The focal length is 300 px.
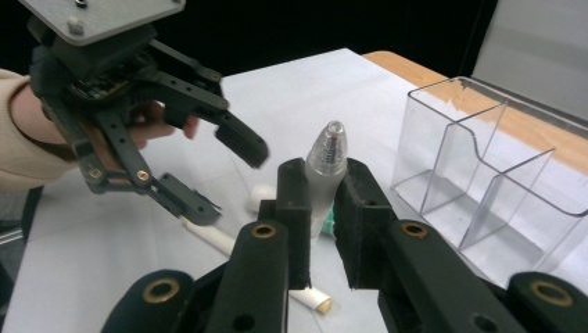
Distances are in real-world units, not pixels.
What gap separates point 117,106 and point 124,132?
2.0cm

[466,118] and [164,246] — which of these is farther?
[164,246]

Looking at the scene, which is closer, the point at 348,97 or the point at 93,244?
the point at 93,244

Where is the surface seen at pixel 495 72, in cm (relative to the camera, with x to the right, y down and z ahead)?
(108.1, -49.6, 159.7)

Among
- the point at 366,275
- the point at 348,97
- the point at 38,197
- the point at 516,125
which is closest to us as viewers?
the point at 366,275

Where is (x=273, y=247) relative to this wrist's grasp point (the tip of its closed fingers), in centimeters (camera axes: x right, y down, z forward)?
(-1.3, 1.1, -4.9)

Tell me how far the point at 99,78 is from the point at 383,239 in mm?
178

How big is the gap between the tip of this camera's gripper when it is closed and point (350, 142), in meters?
0.253

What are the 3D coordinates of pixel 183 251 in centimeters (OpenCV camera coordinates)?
(-9.2, 7.2, 25.1)

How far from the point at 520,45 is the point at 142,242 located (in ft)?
5.981

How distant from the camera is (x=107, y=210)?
29.2cm

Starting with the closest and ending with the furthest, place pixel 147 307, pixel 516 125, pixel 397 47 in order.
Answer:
pixel 147 307 → pixel 516 125 → pixel 397 47

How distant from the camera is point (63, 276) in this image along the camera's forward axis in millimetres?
239

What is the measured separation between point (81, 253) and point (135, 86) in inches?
6.49

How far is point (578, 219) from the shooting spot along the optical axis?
15.3 centimetres

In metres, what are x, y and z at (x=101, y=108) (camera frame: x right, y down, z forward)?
(-0.108, -0.032, 0.169)

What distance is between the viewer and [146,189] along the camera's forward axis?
0.544 ft

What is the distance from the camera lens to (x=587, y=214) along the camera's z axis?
0.152 meters

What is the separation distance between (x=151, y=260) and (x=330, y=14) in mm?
1101

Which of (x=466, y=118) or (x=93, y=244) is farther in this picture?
(x=93, y=244)

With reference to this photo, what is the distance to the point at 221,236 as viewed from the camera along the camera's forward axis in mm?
248

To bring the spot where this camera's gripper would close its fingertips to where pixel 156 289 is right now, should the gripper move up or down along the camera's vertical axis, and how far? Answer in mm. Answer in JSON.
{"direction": "down", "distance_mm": 16}

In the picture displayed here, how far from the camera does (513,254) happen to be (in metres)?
0.192

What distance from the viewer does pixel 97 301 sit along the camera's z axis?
22.1 centimetres

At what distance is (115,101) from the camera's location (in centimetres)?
17.6

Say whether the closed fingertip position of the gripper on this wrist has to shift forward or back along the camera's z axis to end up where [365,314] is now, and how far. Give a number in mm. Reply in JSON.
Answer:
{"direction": "forward", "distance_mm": 91}

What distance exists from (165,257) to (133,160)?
116mm
